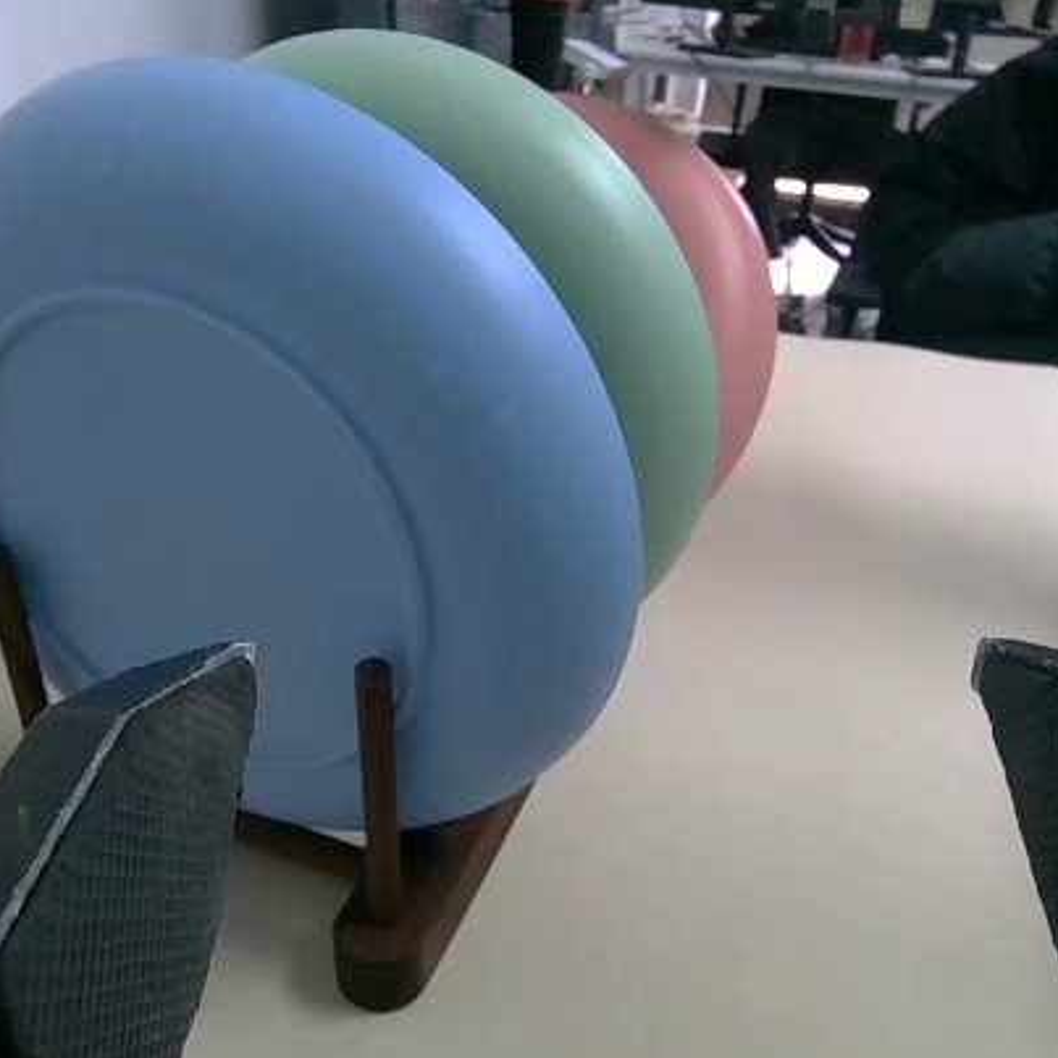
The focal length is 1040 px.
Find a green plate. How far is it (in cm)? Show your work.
Pixel: (571, 203)
Edge pixels: (377, 33), (710, 475)
Span in the image = sqrt((710 - 377)^2 + (475 - 33)^2) = 553 px
Real span: about 13.7 cm
Depth = focal length * real span / span in the image = 1040 * 13.7 / 553 = 25.8 cm
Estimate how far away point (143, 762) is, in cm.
7.6
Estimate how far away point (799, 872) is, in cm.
29.4
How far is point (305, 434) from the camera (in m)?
0.199
